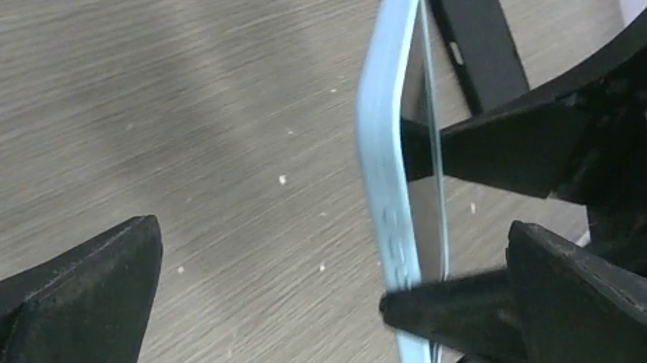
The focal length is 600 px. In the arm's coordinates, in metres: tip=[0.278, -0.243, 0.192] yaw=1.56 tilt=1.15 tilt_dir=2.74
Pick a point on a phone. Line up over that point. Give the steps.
Phone: pixel (396, 90)
Spot straight below the gripper: (88, 232)
Offset right in the image ≈ 0.013 m
Offset up in the image ≈ 0.035 m
Image right, in the arm's axes = (cos(yaw), sin(yaw)) = (cos(1.56), sin(1.56)) = (0.011, 1.000)
Image up, in the arm's axes = (-sin(yaw), cos(yaw)) = (-1.000, 0.011)
Move = offset right · image right + offset up · image up = 0.013 · (0.011, 1.000) + 0.035 · (-1.000, 0.011) = (-0.035, 0.013) m
Target = tip + move = (0.278, -0.243) + (-0.035, 0.013) = (0.243, -0.230) m
Length of the move = √((-0.035)² + 0.013²) = 0.037 m
Lined up before the move (within 0.02 m)? 0.037 ≥ 0.02, so no
